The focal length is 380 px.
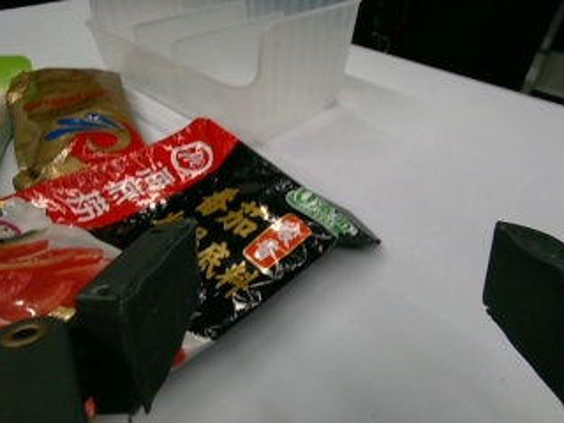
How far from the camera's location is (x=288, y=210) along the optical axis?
0.664ft

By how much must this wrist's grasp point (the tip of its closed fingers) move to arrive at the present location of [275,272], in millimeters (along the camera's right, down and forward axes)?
(-18, 22, 67)

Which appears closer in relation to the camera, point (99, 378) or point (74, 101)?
point (99, 378)

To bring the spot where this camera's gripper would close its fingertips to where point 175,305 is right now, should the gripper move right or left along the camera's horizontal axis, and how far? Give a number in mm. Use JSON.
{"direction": "left", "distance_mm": 38}

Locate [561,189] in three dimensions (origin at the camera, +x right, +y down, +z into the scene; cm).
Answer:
(20.6, -1.6, 26.8)

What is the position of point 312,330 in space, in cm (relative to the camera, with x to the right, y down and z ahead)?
(1.5, 5.8, 18.5)

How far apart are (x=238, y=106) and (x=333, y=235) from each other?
0.132 metres

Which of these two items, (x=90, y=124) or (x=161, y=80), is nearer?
(x=90, y=124)

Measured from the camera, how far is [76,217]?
0.695 ft

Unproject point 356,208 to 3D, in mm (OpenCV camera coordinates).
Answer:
(50, -2, 251)

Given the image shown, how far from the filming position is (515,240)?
80 millimetres

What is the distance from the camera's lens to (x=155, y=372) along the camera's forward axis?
7.4 cm

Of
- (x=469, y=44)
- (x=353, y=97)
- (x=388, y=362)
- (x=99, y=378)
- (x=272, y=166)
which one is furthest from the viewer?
(x=469, y=44)

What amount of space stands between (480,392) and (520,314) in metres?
0.105

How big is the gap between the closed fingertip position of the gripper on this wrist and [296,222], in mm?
85

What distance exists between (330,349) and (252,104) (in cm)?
17.5

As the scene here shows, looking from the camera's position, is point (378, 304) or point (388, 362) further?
point (378, 304)

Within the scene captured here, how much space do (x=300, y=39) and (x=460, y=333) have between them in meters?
0.215

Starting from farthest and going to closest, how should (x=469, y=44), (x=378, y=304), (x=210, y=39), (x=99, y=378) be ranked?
(x=469, y=44), (x=210, y=39), (x=378, y=304), (x=99, y=378)

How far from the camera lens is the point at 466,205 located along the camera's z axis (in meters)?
0.255

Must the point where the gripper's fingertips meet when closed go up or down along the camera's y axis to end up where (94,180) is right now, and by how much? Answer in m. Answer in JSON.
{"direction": "up", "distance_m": 0.024}

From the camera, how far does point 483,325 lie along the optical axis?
185 mm

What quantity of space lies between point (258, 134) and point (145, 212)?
0.116 meters

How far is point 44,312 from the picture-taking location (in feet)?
0.494

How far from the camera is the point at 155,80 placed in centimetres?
33.2

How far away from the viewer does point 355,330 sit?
18.5cm

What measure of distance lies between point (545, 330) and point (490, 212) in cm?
20.0
